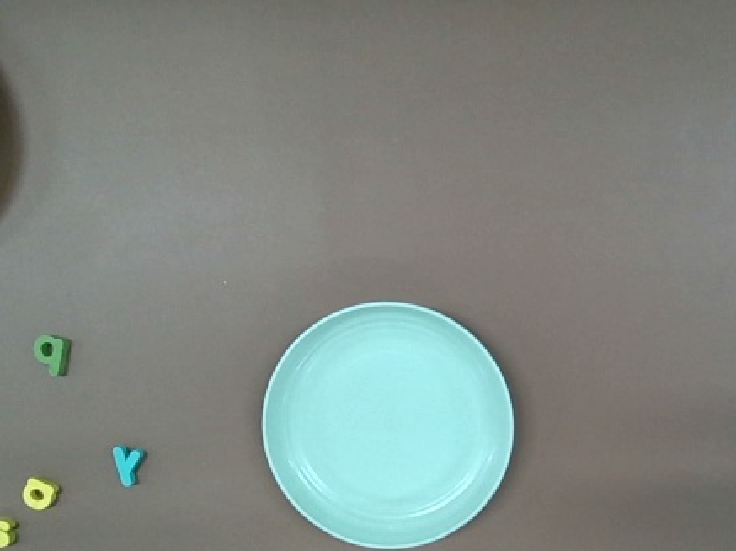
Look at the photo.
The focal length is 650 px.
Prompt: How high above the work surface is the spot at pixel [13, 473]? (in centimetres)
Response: about 0.0 centimetres

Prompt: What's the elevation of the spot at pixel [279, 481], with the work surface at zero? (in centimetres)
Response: about 2.7 centimetres

